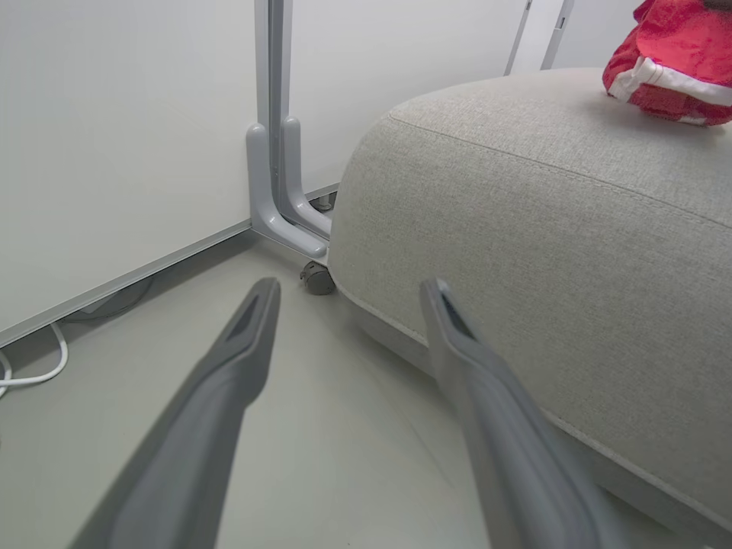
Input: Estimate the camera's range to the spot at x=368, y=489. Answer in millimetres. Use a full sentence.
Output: The spot at x=368, y=489 appears at a camera distance of 409 mm.
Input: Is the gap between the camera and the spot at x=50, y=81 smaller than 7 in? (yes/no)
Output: no
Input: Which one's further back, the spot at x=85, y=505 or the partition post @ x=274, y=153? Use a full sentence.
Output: Of the spot at x=85, y=505 and the partition post @ x=274, y=153, the one with the larger depth is the partition post @ x=274, y=153.
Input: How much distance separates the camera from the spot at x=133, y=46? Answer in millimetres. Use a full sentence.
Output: The spot at x=133, y=46 has a depth from the camera of 386 mm.
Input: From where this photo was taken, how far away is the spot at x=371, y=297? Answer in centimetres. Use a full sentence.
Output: Seen from the camera, the spot at x=371, y=297 lies at a depth of 44.1 cm.
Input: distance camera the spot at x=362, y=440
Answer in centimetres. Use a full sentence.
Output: The estimated depth of the spot at x=362, y=440 from the camera is 45.3 cm.
